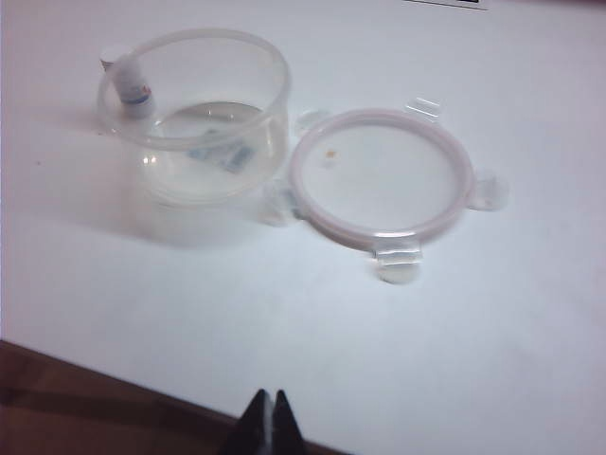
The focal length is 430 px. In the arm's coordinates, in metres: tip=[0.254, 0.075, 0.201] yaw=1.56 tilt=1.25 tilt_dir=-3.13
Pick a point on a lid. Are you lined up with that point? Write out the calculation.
Lid: pixel (379, 175)
Spot straight below the gripper: below the image
Gap right in the image ≈ 0.053 m
Gap up in the image ≈ 0.247 m
Image right, in the arm's axes = (cos(yaw), sin(yaw)) = (cos(1.56), sin(1.56)) = (0.011, 1.000)
Image up, in the arm's axes = (-sin(yaw), cos(yaw)) = (-1.000, 0.011)
Move = gap right × image right + gap up × image up = 0.053 × (0.011, 1.000) + 0.247 × (-1.000, 0.011) = (-0.246, 0.056) m
New position = tip + move = (0.254, 0.075) + (-0.246, 0.056) = (0.008, 0.131) m
Distance to move = √((-0.246)² + 0.056²) = 0.252 m
Lined up (within 0.02 m)? 0.252 ≥ 0.02, so no
